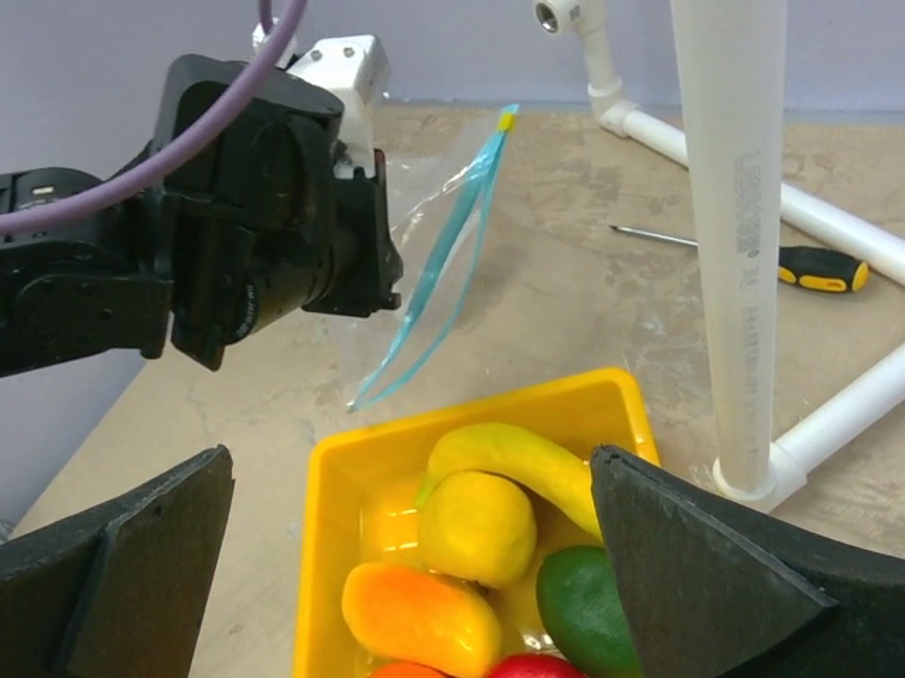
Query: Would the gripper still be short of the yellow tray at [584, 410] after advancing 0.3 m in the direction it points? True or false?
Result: False
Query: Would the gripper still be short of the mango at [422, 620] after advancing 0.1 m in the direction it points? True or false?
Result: False
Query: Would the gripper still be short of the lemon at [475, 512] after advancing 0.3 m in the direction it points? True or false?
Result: False
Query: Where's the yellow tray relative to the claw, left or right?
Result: Right
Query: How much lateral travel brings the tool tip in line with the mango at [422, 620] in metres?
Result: 0.004 m right
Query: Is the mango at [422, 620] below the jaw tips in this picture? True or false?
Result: True
